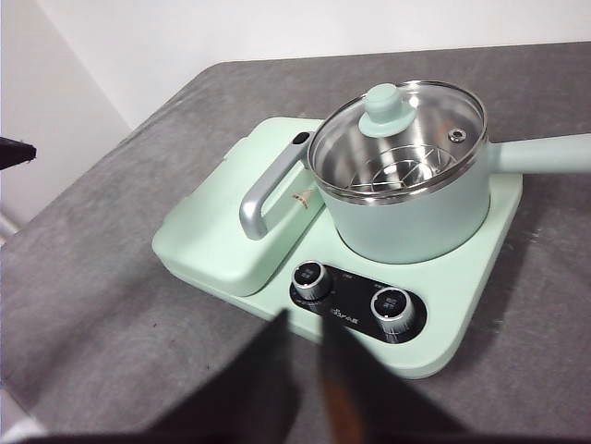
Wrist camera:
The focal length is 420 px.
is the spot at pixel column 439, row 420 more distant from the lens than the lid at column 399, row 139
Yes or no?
No
